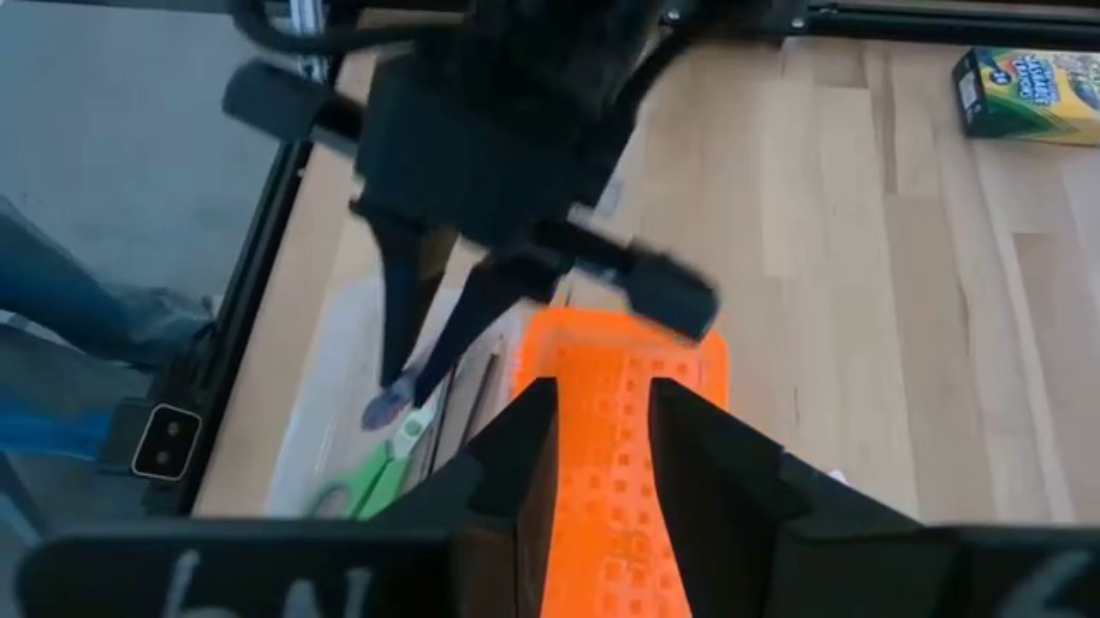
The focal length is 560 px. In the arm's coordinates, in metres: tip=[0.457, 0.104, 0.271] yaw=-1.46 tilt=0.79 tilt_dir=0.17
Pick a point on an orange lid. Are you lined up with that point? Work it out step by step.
Orange lid: at (602, 351)
Spot straight below the gripper: (587, 516)
Error right in the picture ≈ 0.012 m
Error up in the picture ≈ 0.109 m
Picture right, in the arm's axes = (cos(yaw), sin(yaw)) = (cos(-1.46), sin(-1.46)) = (0.111, -0.994)
Picture up, in the arm's axes = (-sin(yaw), cos(yaw)) = (0.994, 0.111)
Move = error right · picture right + error up · picture up = 0.012 · (0.111, -0.994) + 0.109 · (0.994, 0.111) = (0.110, 0.000) m
Goal = tip + move = (0.457, 0.104) + (0.110, 0.000) = (0.567, 0.104) m
Distance to move = √(0.110² + 0.000²) = 0.110 m
Lined up (within 0.02 m)? 0.110 ≥ 0.02, so no
